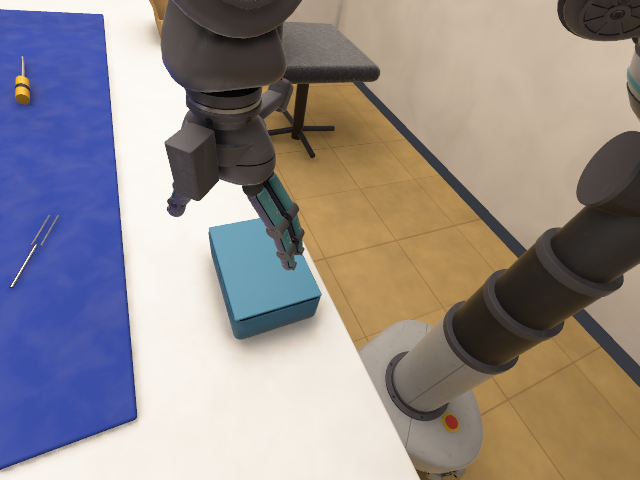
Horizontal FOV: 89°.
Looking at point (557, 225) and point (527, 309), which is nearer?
point (527, 309)

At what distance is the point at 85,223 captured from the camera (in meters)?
0.50

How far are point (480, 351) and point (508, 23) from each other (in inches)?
68.45

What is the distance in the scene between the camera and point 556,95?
4.833 feet

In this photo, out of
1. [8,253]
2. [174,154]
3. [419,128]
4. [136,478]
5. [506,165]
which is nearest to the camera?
[174,154]

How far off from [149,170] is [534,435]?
145.3 centimetres

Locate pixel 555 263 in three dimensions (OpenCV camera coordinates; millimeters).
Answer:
(326, 32, 447)

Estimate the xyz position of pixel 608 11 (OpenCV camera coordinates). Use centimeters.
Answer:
(22.4, -17.7, 25.1)

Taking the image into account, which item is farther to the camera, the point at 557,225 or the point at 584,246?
the point at 557,225

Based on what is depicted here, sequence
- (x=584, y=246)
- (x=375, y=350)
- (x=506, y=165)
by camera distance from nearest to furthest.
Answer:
(x=584, y=246) → (x=375, y=350) → (x=506, y=165)

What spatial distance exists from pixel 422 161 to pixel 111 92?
5.989ft

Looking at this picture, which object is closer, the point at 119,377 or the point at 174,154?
the point at 174,154

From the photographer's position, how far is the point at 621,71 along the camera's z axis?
4.114 feet

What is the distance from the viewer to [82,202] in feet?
1.73

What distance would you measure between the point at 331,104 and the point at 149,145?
2.02 meters

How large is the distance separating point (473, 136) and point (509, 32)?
519mm

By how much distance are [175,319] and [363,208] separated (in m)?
1.41

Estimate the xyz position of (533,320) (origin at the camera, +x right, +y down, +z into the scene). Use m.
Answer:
(0.337, 0.127, 0.510)

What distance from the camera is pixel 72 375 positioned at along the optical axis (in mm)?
369

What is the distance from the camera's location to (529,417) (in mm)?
1176

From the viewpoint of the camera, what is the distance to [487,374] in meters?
0.63

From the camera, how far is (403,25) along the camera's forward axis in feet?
7.32

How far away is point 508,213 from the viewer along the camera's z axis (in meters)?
1.81
